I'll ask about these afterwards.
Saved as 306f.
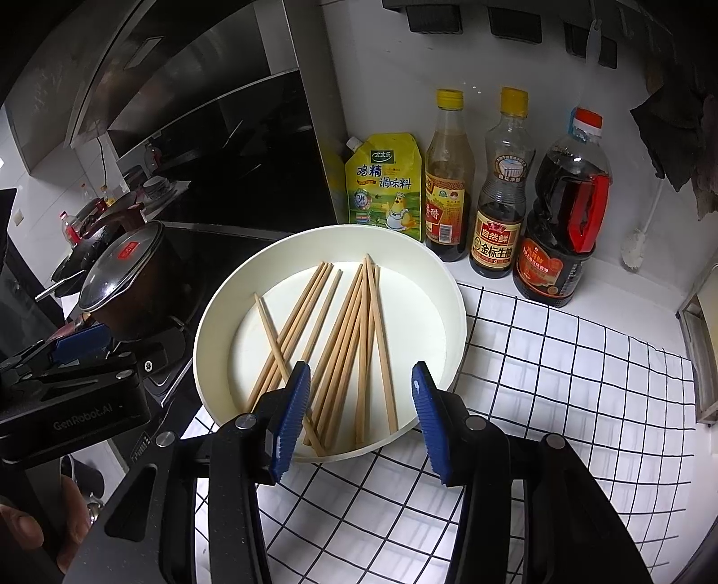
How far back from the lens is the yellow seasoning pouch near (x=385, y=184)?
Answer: It's about 0.397 meters away.
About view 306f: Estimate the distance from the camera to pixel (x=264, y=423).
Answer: Its depth is about 0.081 meters.
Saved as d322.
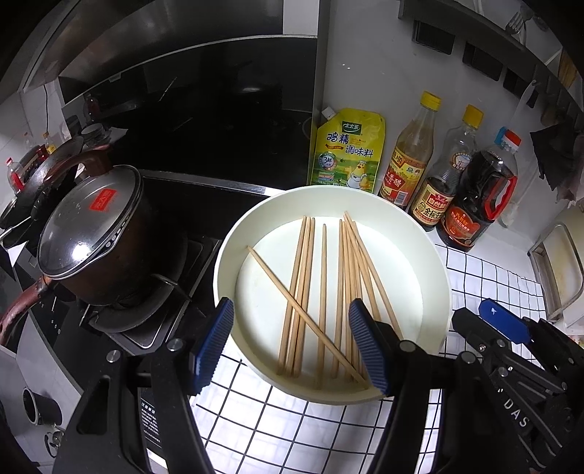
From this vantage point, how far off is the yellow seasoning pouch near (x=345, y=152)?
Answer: It's 0.380 meters away.
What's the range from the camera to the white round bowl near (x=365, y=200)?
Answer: 0.325 meters, roughly.
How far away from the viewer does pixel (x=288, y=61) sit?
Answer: Depth: 0.230 meters.
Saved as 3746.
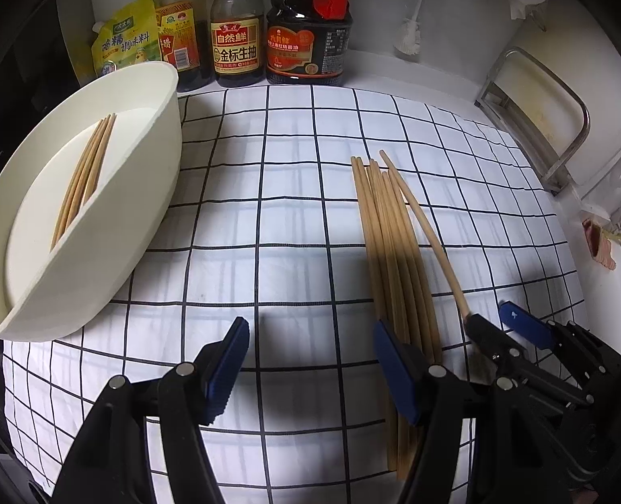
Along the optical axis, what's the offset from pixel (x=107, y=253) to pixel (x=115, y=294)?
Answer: Approximately 0.037 meters.
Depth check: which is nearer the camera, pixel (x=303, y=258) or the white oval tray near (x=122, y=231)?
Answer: Closer: the white oval tray near (x=122, y=231)
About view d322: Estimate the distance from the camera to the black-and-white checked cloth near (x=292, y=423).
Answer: Maybe 0.200 meters.
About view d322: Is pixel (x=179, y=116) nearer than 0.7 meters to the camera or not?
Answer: yes
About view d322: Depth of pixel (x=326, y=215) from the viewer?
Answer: The camera is 0.357 meters from pixel (x=326, y=215).
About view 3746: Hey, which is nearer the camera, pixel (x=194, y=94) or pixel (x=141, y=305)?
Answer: Pixel (x=141, y=305) is closer to the camera.
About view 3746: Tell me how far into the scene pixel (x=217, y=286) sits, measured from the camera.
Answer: Somewhere near 0.146 meters.
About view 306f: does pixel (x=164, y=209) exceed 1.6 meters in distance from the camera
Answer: no
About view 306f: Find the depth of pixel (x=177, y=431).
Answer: Maybe 0.279 meters.
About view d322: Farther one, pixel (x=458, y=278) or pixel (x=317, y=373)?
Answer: Pixel (x=458, y=278) is the more distant one.
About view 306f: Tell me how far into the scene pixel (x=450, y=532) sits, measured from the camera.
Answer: 0.182 meters from the camera.
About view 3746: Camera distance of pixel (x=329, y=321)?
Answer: Somewhere near 0.143 meters.
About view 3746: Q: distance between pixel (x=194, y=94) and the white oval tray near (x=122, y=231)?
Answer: Just about 0.206 meters.
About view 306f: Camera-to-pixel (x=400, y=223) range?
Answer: Depth: 0.415 meters.
